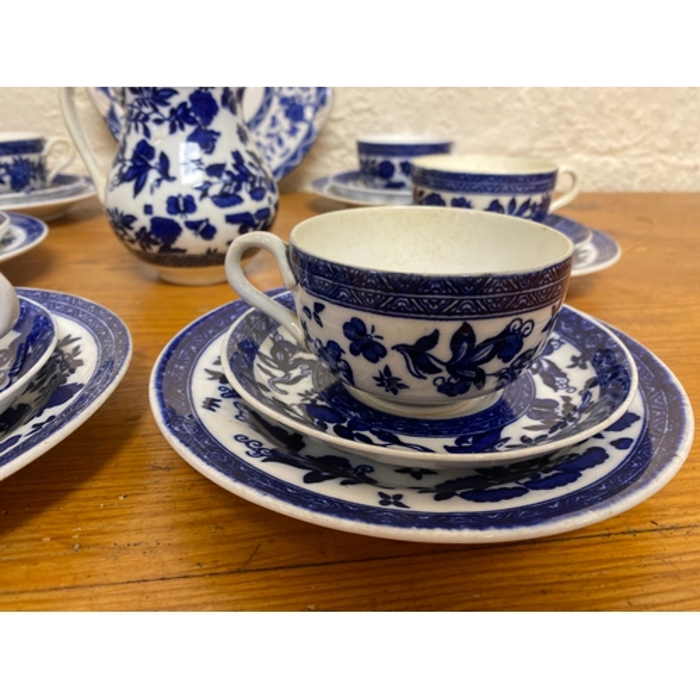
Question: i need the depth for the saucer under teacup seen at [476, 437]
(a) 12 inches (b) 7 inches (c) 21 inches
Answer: a

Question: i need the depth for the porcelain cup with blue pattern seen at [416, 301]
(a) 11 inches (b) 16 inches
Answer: a

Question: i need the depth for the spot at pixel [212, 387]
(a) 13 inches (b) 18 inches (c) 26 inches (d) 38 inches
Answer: a

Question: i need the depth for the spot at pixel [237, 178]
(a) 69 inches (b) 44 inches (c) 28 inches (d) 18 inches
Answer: d

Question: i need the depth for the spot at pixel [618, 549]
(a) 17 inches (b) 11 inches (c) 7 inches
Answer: b

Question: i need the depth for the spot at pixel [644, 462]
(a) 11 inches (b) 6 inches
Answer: a

